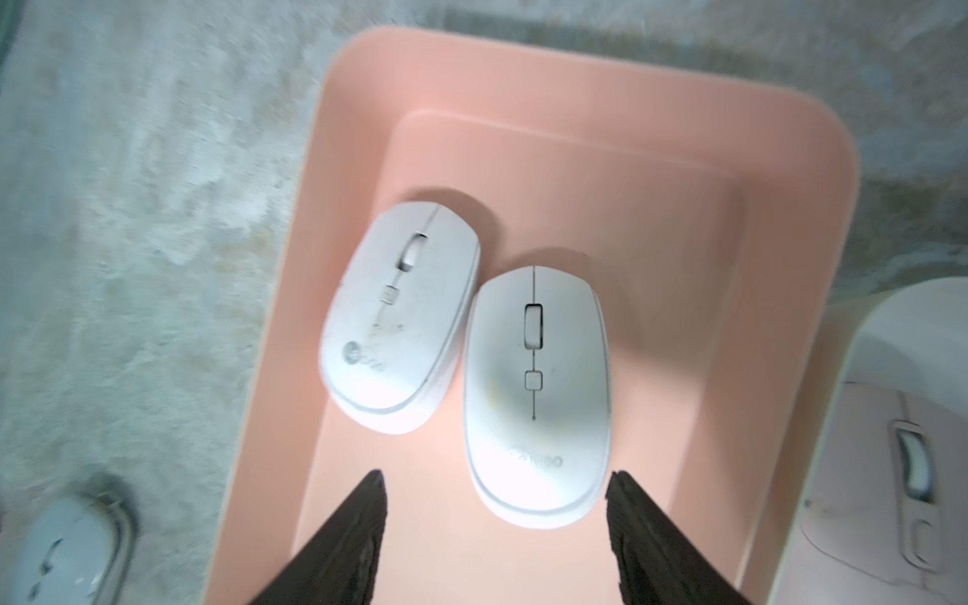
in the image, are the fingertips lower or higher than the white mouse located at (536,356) lower
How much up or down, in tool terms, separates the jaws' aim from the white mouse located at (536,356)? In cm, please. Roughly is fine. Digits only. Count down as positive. -1
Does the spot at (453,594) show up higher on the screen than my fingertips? no
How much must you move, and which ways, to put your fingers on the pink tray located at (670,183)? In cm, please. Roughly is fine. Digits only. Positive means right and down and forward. [8, -6, 9]
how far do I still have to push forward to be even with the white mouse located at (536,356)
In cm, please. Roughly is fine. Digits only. 5
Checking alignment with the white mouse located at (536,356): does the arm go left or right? right
